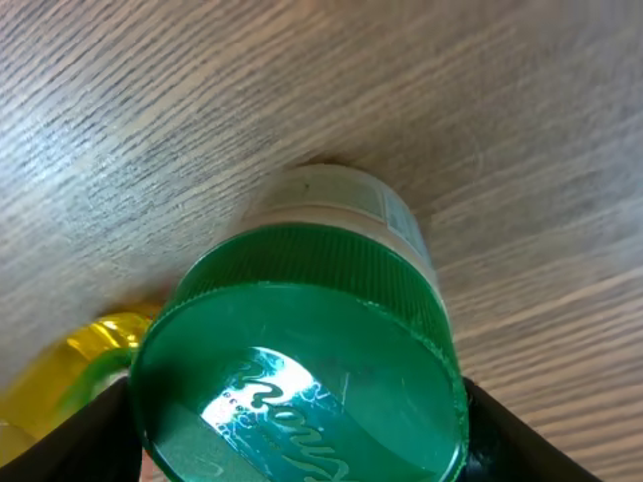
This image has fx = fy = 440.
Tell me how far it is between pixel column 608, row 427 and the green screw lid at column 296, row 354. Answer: 169 mm
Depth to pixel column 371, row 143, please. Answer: That's 143 mm.
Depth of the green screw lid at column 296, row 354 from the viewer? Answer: The camera is 76 mm from the green screw lid at column 296, row 354.
